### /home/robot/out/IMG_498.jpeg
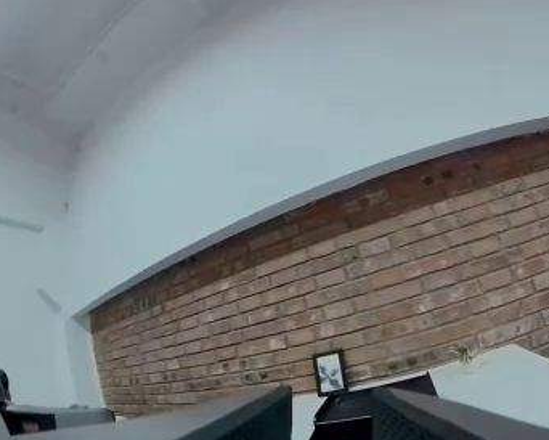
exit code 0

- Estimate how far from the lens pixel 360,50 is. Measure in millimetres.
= 901
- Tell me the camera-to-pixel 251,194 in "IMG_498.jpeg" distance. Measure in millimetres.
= 911
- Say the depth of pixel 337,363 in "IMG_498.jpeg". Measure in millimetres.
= 682
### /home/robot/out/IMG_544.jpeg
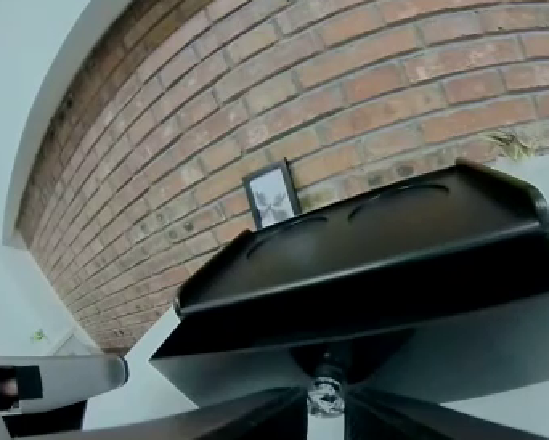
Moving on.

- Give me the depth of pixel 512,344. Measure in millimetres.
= 64
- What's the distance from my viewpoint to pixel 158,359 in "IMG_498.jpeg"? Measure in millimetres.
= 1132
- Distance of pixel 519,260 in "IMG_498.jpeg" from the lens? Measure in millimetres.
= 517
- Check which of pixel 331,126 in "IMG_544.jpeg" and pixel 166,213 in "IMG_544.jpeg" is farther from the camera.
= pixel 166,213 in "IMG_544.jpeg"
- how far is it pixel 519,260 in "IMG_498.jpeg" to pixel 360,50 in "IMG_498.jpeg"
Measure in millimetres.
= 1004
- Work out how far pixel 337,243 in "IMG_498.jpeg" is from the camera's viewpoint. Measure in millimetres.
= 842
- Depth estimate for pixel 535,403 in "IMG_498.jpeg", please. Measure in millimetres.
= 176
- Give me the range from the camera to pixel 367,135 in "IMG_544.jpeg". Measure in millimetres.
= 439
